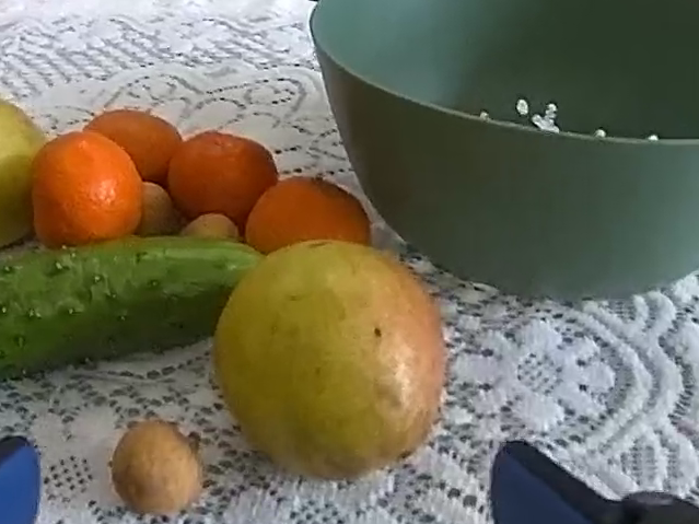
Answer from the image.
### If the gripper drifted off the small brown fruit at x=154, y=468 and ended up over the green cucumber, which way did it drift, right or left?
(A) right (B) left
B

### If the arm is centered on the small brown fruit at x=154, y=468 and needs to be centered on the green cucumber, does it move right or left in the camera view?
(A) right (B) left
B

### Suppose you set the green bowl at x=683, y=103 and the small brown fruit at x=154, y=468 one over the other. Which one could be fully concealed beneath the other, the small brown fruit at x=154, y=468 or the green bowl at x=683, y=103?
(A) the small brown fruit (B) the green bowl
A

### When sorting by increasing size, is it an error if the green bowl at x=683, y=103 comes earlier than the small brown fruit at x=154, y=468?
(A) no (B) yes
B

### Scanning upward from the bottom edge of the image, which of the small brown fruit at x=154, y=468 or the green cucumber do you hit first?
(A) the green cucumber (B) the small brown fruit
B

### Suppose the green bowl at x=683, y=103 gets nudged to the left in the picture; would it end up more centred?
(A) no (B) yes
B

